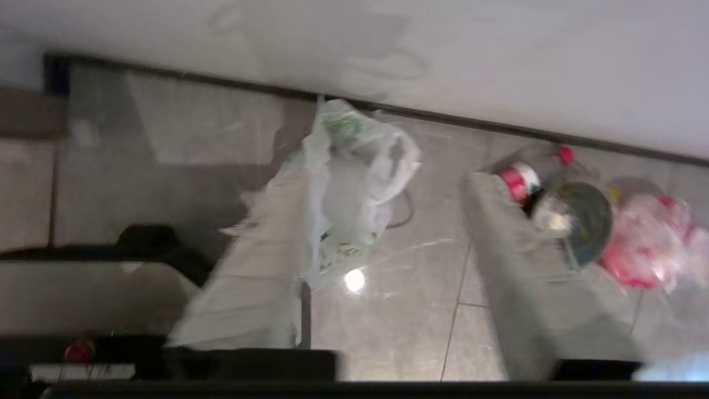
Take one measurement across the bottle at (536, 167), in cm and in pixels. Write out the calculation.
True size ≈ 5.9 cm
Edge pixels: (529, 157), (548, 181)
Apparent size = √((548 - 529)² + (181 - 157)²) = 31 px
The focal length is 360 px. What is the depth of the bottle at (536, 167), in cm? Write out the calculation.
Depth = focal length · true size / apparent size = 360 · 5.9 / 31 = 68.5 cm
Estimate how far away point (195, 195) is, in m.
0.694
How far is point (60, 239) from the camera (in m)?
0.688
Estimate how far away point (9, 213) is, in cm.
67.4
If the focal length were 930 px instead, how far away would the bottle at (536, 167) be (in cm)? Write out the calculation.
Depth = focal length · true size / apparent size = 930 · 5.9 / 31 = 177.0 cm
